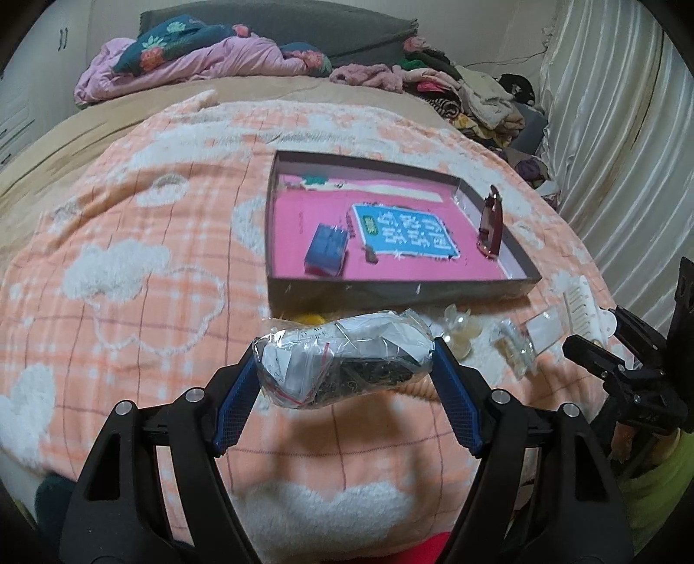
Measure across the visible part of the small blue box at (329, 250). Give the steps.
Physical size ≈ 3.1 cm
Edges: (309, 246), (345, 254)
Size in the image = √((345 - 309)² + (254 - 246)²) = 37 px
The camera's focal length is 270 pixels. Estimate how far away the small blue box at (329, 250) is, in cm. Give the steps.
Depth = focal length · physical size / size in the image = 270 · 3.1 / 37 = 22.6 cm
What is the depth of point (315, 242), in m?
0.23
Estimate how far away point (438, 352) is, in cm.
10.0
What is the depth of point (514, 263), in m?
0.30
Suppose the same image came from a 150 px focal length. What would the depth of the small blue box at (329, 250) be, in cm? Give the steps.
Depth = focal length · physical size / size in the image = 150 · 3.1 / 37 = 12.6 cm
